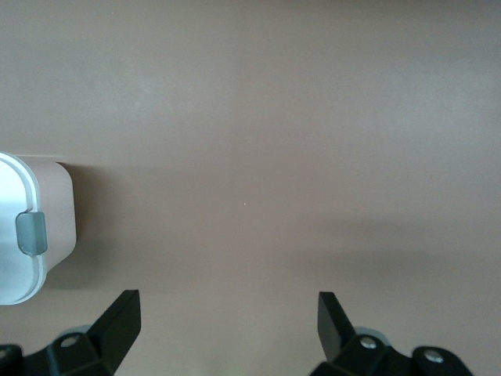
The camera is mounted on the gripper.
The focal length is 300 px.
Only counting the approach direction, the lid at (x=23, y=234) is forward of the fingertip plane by 0.280 m.
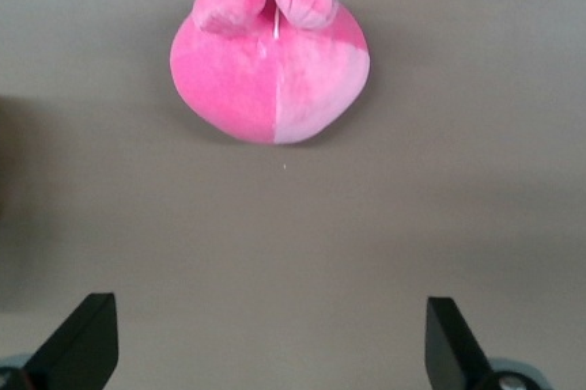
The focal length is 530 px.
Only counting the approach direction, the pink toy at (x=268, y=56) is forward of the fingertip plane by 0.283 m.
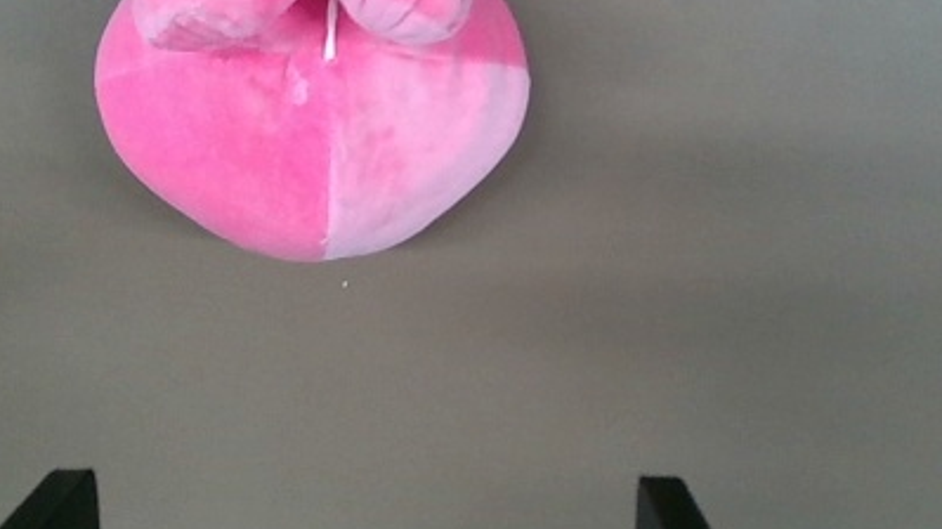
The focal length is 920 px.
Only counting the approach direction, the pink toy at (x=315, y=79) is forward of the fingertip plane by 0.176 m.
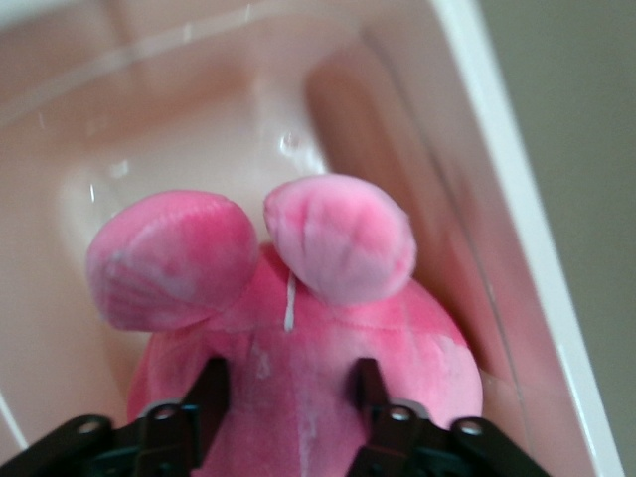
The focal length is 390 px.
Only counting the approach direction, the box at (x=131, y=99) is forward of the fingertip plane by 0.078 m.
